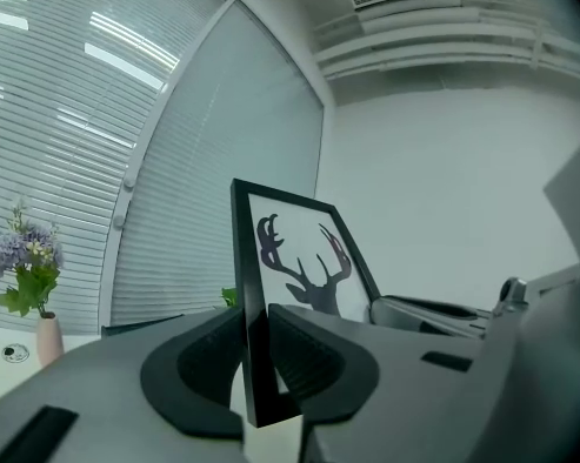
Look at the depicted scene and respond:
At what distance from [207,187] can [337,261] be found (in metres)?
0.523

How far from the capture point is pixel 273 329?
0.345 ft

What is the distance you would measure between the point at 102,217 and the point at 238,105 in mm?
647

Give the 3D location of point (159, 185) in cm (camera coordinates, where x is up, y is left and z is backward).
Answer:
(13.4, 36.9, -41.1)

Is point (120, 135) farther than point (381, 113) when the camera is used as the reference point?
No

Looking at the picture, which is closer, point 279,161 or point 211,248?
point 211,248

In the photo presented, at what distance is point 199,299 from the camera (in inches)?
22.02

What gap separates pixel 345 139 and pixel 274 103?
83.7 centimetres

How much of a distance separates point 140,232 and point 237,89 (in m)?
0.673

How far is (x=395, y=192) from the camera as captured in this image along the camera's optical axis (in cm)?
115.1

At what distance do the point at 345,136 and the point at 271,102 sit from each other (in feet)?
2.886

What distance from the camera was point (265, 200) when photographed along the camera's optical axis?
7.27 inches

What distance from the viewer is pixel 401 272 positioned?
104.0cm

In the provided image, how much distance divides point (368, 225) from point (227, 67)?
119.1 cm

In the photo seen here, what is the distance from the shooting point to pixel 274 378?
0.100 m

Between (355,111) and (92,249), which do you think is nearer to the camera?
(92,249)

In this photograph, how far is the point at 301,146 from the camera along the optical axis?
106.4 centimetres

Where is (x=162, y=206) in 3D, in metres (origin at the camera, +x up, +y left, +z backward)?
(0.073, 0.365, -0.428)

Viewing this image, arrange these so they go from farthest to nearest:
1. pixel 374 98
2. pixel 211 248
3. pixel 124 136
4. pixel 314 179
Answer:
pixel 374 98 → pixel 314 179 → pixel 211 248 → pixel 124 136

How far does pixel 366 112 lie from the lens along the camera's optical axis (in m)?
1.394

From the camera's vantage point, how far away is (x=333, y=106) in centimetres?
150.7

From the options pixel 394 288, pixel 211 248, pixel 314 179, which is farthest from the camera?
pixel 314 179

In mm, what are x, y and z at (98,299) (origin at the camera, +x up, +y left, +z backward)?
(-186, 481, -280)
